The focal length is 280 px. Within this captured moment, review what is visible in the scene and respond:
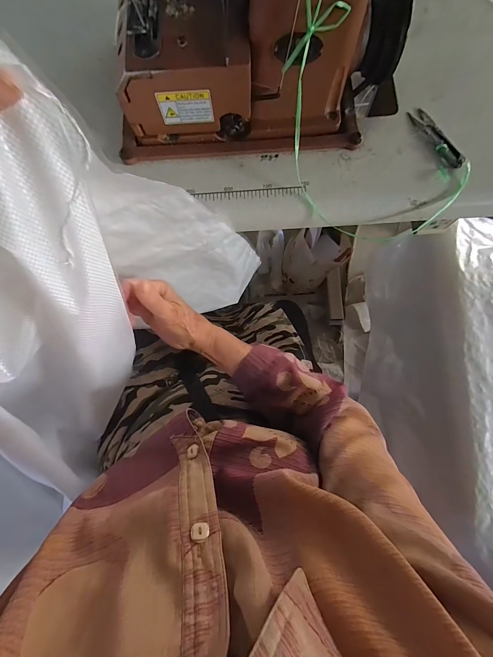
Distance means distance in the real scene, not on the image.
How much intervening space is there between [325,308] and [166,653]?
3.141ft

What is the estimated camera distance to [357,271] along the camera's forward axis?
106.7 centimetres

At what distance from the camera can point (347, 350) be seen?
40.74 inches

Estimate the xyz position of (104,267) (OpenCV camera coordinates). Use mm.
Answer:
(-123, -53, 243)

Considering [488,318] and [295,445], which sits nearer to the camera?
[295,445]

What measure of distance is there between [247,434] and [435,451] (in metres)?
0.47

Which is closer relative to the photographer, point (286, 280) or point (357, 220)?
point (357, 220)

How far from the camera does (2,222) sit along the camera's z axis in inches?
7.08

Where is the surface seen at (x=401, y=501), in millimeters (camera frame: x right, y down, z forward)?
(129, 144, 234)

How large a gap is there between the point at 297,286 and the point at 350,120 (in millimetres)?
628

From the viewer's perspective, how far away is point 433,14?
0.42 metres

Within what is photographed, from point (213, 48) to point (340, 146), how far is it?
0.614 feet

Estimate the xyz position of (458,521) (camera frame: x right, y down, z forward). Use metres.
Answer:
(0.375, 0.341, 0.497)

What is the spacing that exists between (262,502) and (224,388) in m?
0.22

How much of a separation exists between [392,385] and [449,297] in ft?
0.75

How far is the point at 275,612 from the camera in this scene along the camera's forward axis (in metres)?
0.15

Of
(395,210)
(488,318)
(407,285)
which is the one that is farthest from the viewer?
(407,285)

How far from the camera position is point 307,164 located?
1.227ft

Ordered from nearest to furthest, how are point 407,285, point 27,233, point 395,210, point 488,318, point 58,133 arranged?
point 58,133
point 27,233
point 395,210
point 488,318
point 407,285

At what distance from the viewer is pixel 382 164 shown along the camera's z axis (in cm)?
37.1

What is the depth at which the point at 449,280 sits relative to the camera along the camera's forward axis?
0.59m

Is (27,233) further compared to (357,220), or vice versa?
(357,220)

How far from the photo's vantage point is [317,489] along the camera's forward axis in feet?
0.73
